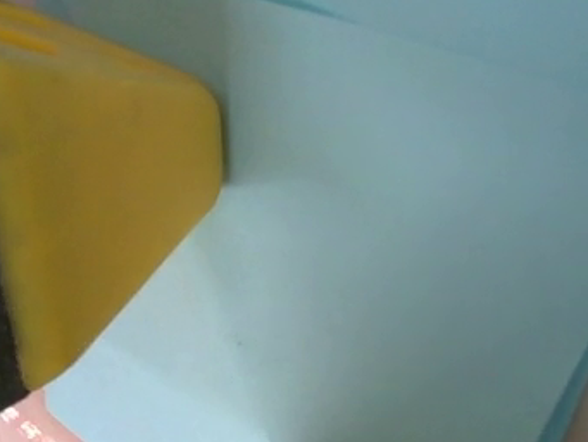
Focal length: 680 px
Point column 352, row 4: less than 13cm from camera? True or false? True.
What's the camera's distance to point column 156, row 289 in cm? 11.1cm.
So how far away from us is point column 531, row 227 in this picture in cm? 7.2cm.
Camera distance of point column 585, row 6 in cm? 6.5cm.
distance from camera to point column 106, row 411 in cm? 13.0cm.
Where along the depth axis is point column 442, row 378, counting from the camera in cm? 8.3cm.
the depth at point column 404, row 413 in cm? 8.7cm.
